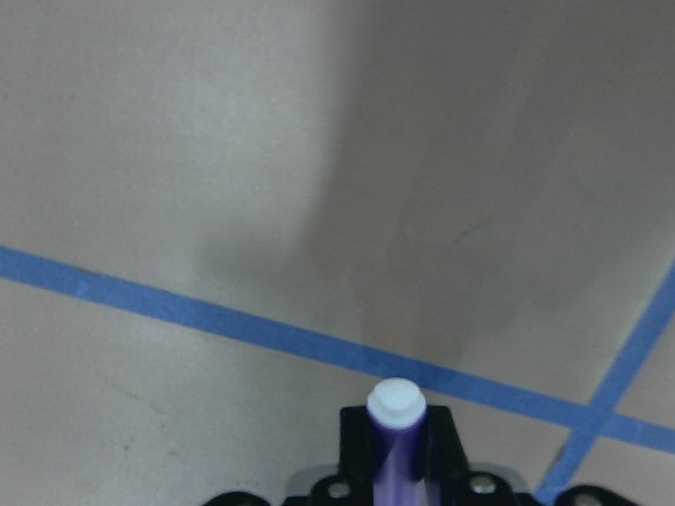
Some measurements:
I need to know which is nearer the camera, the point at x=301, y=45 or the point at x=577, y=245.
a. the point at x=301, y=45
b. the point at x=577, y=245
a. the point at x=301, y=45
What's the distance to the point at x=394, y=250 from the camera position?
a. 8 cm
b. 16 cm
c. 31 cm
b. 16 cm
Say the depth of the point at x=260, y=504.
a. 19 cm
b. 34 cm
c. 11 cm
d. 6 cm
c. 11 cm
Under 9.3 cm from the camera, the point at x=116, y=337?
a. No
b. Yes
a. No
